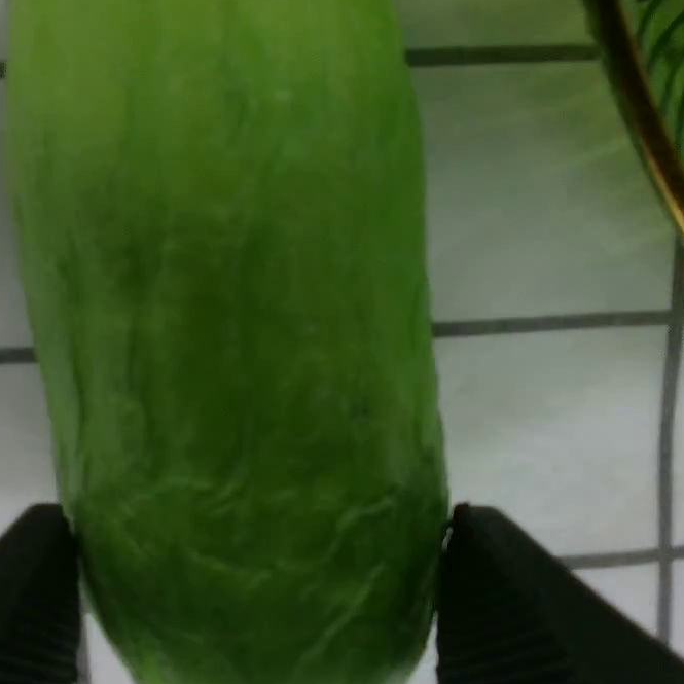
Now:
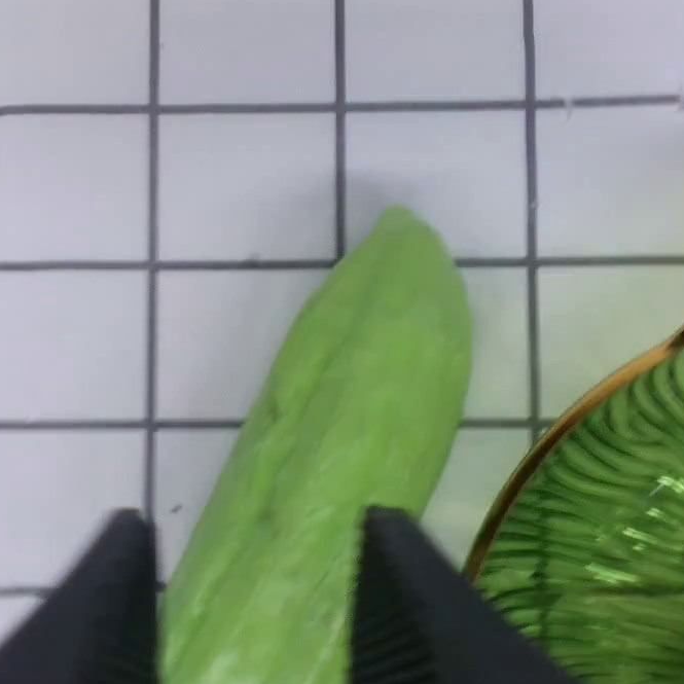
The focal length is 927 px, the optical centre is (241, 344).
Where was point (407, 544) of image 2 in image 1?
on the gripper
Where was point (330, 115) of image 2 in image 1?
out of view
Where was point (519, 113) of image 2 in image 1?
out of view
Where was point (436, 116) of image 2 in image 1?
out of view
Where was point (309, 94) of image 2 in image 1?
out of view
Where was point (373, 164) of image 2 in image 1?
out of view
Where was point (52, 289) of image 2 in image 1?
out of view
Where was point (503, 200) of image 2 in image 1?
out of view
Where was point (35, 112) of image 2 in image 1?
out of view
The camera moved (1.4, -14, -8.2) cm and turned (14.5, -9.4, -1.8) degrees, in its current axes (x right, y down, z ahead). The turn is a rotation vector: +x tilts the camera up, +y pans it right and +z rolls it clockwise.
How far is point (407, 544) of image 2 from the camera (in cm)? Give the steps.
Match in image 1: it moves with the camera, so can't triangulate
Estimated depth ≈ 10.2 cm
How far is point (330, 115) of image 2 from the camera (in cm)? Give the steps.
Match in image 1: out of view, so can't triangulate
Estimated depth ≈ 23.3 cm
